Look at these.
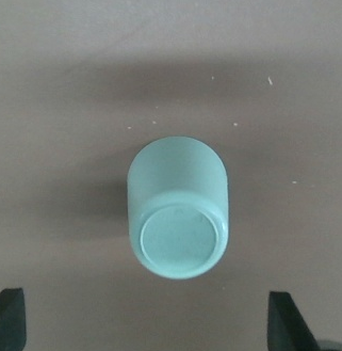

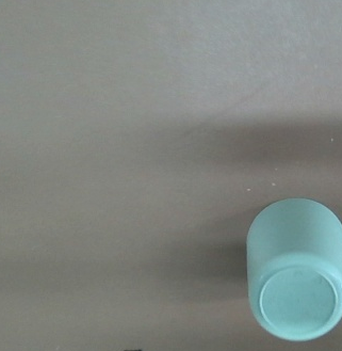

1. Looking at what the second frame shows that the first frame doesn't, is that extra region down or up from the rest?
up
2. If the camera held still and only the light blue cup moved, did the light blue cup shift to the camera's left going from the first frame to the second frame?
no
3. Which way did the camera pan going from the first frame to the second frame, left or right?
left
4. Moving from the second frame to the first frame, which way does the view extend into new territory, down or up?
down
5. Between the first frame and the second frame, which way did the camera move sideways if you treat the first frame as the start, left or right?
left
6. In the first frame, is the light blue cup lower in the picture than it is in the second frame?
no
